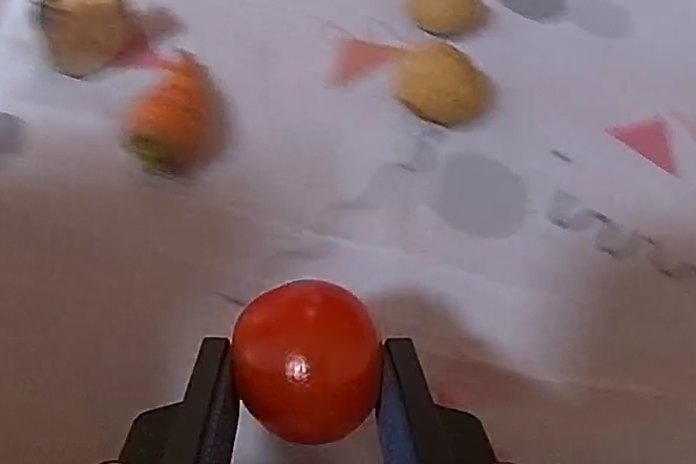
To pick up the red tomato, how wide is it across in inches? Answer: 1.0
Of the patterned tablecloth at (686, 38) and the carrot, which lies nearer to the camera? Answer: carrot
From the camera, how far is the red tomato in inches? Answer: 4.2
